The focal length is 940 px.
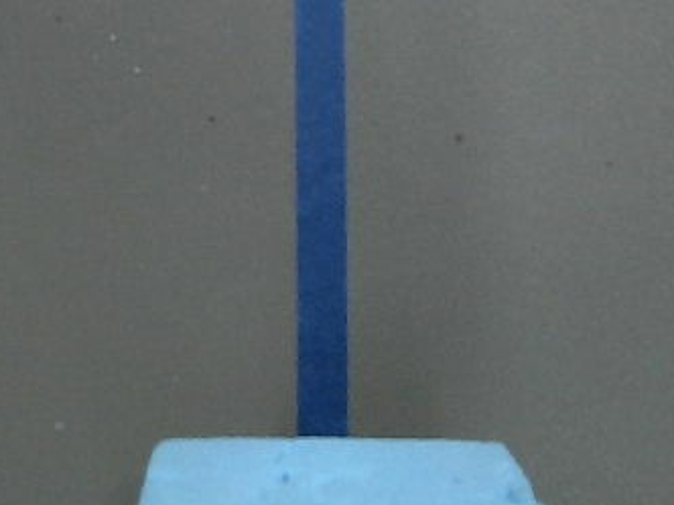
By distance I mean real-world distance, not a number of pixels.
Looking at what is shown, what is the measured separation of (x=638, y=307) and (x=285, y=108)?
0.081 meters

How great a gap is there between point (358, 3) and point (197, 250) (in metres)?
0.059

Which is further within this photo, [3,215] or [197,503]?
[3,215]

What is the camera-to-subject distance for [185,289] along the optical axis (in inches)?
7.25

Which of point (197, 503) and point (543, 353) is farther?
point (543, 353)

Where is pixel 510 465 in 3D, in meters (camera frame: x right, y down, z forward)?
(0.028, 0.035, 0.159)

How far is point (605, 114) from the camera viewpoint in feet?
0.629

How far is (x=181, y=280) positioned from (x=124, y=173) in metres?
0.024

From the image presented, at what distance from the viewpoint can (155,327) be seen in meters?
0.184

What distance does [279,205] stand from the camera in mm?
186

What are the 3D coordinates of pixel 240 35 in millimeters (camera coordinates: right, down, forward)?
(-19, -43, 184)

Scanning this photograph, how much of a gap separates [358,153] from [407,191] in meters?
0.012

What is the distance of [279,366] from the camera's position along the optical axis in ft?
0.612

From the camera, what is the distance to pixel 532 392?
192 millimetres

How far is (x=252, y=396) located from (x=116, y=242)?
1.60 inches

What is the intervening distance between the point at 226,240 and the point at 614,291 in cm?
7.8

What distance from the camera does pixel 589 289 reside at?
19.2cm

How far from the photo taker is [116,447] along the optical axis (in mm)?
184

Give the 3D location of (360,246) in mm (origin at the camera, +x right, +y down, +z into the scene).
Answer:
(5, -1, 188)

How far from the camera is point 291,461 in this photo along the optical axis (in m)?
0.155
